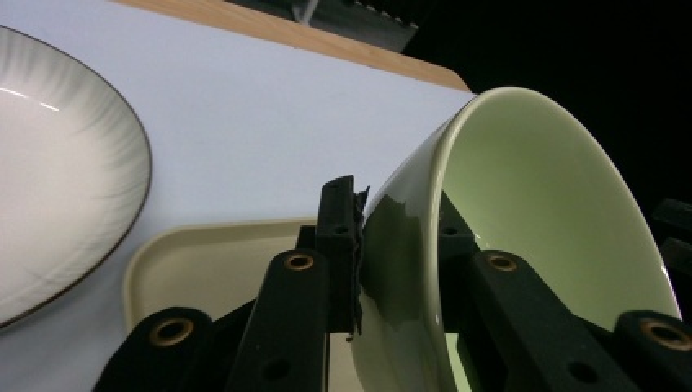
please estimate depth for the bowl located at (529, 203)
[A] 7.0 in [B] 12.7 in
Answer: [A]
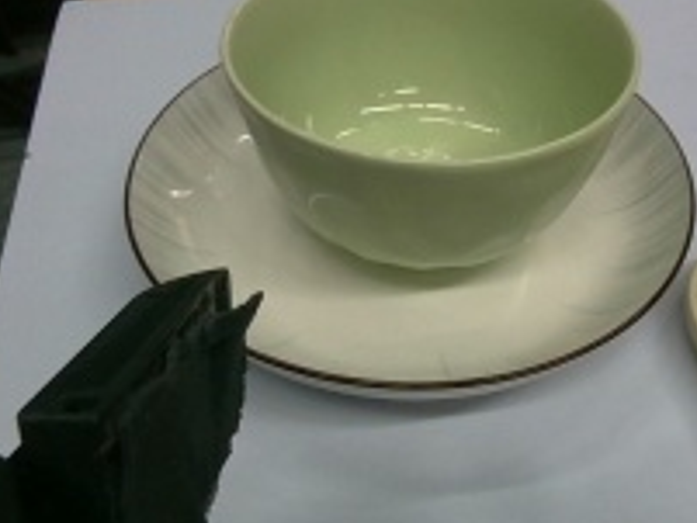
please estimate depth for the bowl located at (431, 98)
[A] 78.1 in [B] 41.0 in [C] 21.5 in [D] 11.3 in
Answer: [D]
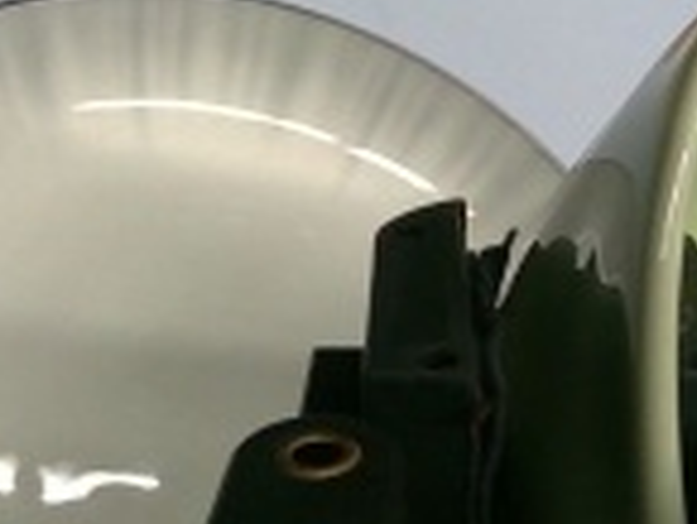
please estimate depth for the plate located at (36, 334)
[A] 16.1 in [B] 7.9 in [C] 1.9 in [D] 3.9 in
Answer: [B]
